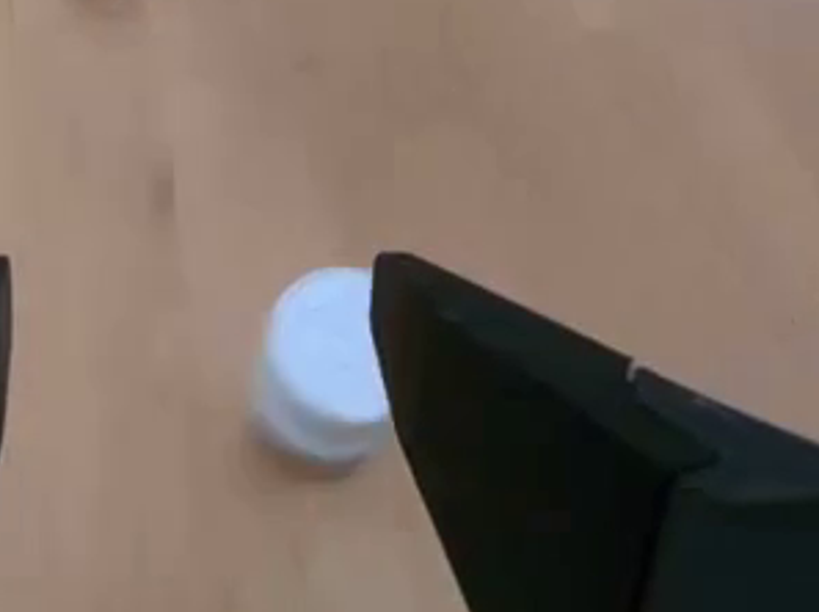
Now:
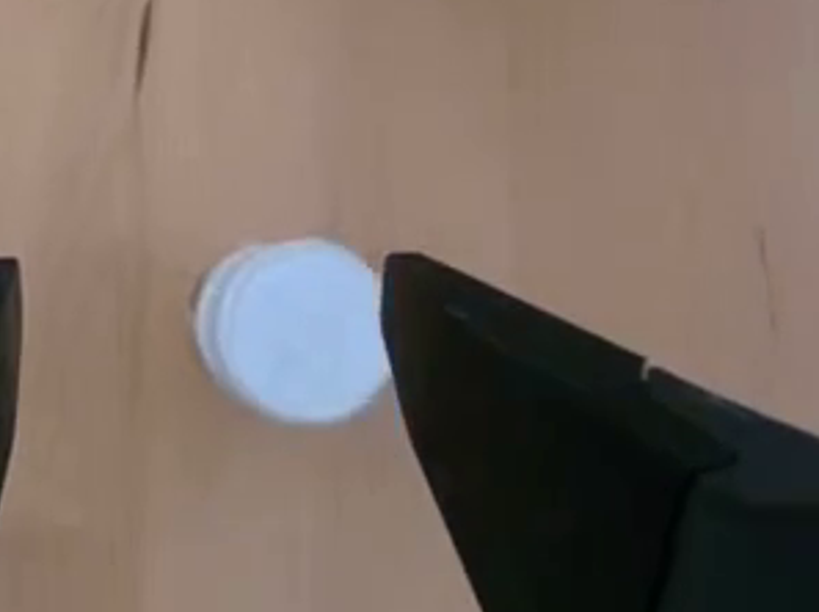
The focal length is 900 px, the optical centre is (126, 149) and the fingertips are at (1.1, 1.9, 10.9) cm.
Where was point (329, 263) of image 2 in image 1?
[338, 283]
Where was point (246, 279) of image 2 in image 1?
[278, 324]
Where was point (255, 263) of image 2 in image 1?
[282, 308]
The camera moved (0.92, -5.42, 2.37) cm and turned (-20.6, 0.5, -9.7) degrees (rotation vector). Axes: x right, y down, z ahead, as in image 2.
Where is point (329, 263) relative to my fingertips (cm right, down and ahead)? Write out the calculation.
Same point in image 1: (338, 283)
Lens distortion: small
With the camera's turn undone = (338, 283) rotated by (20.6, -0.5, 9.7) degrees = (333, -9)
Shift in y = -9 - 263 = -272 px
Pixels from centre = -9 - 149 = -158 px
Depth = (focal length * move down - pixels from centre * move ahead) / shift = (900 * (-5.42) - (-158) * 2.37) / (-272) = (-4878 - (-374.46)) / (-272) = -4503.54 / (-272) = 16.6 cm
Right of the camera = (x - centre x) * depth / focal length = (329 - 126) * 16.6 / 900 = 3.7 cm
Down from the camera = (y - centre y) * depth / focal length = (263 - 149) * 16.6 / 900 = 2.1 cm
Offset = (right, down, depth) - fingertips = (3.7, 2.1, 16.6) - (1.1, 1.9, 10.9) = (2.6, 0.2, 5.7) cm
Between the fingers? no
